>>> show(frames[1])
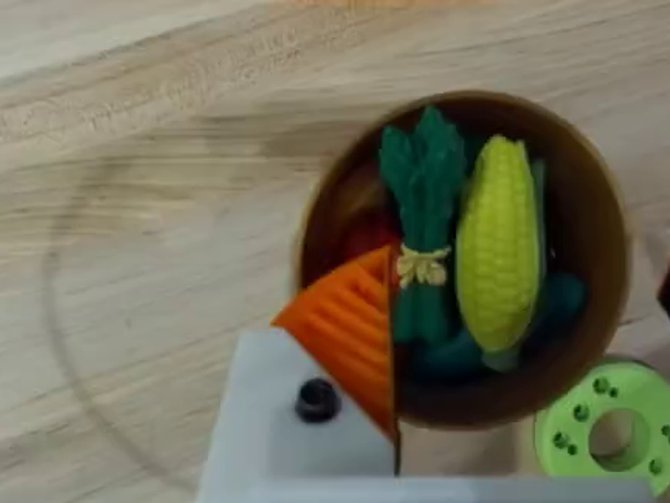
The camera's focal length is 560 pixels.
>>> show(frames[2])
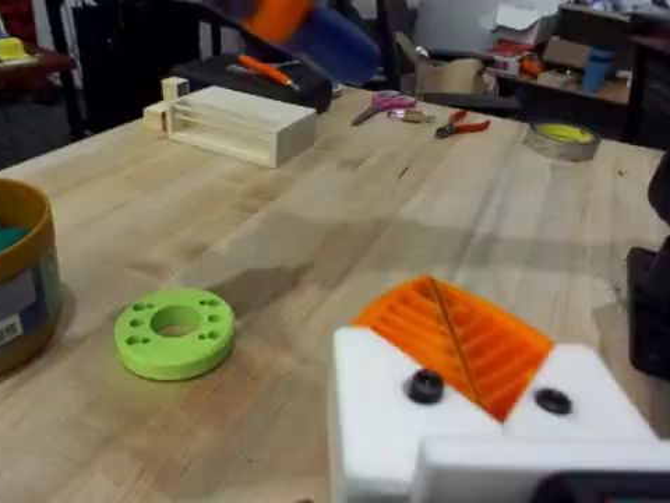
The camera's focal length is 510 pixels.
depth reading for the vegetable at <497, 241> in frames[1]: 23.8 centimetres
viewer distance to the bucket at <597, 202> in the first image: 26.5 centimetres
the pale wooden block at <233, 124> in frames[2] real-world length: 21.0 centimetres
